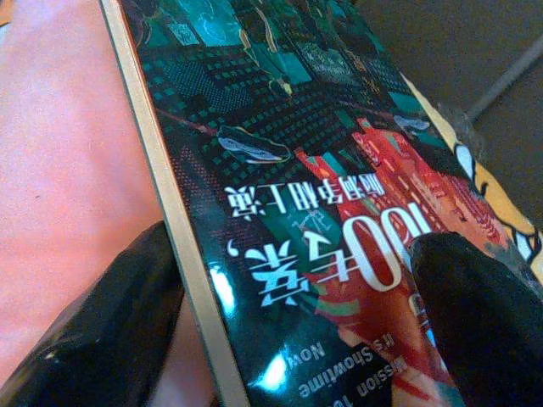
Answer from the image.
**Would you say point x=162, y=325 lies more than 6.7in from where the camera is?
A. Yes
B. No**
B

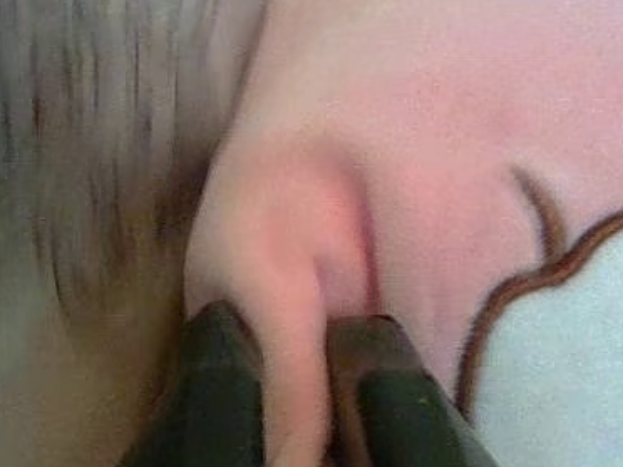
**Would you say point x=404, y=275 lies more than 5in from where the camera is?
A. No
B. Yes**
A

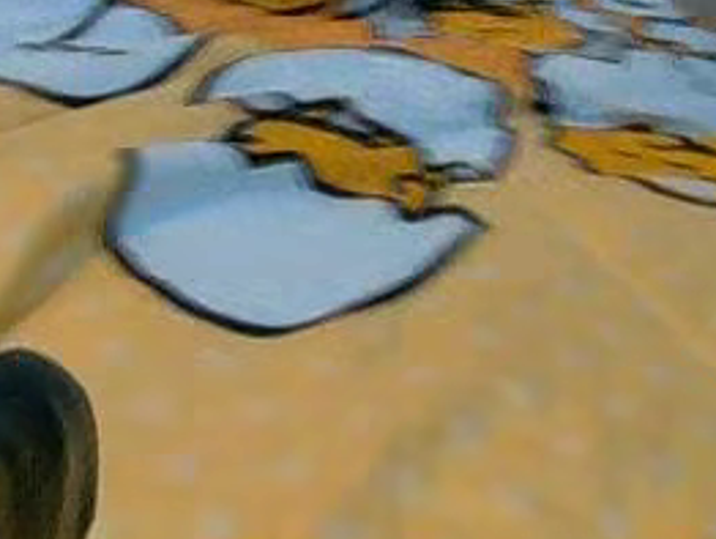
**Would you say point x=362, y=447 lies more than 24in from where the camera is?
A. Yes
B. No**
B

